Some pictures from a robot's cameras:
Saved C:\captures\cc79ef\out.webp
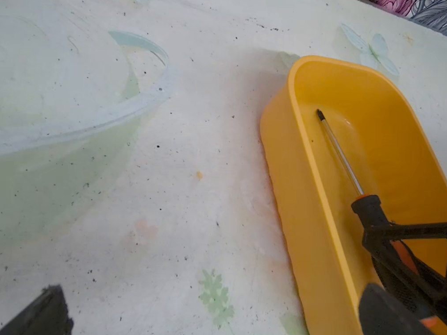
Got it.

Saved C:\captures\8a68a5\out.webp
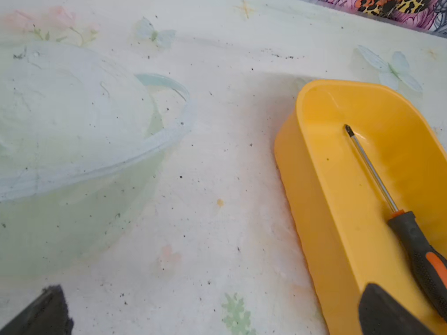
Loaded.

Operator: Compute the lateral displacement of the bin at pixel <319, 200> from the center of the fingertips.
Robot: About 3.3 inches right, I think.
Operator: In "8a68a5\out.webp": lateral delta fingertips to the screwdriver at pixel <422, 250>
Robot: Best guess: 8.0 inches right.
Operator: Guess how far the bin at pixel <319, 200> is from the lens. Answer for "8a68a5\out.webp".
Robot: Somewhere near 9.2 inches.
